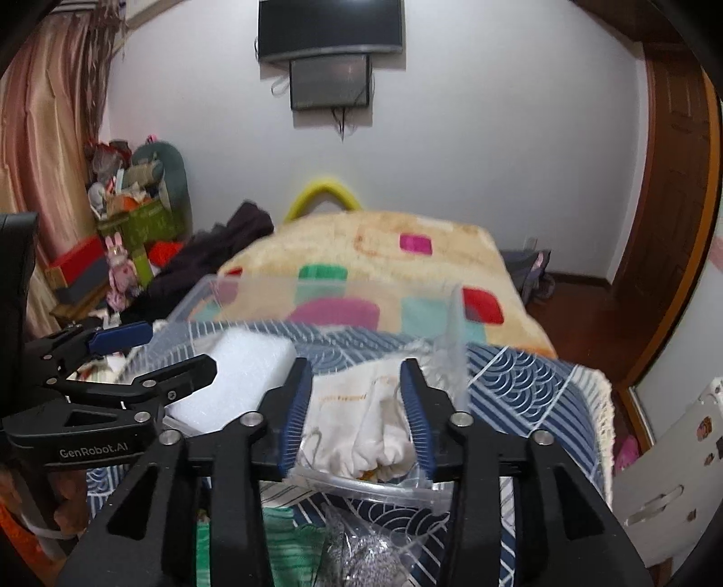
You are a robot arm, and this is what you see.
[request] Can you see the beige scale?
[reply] no
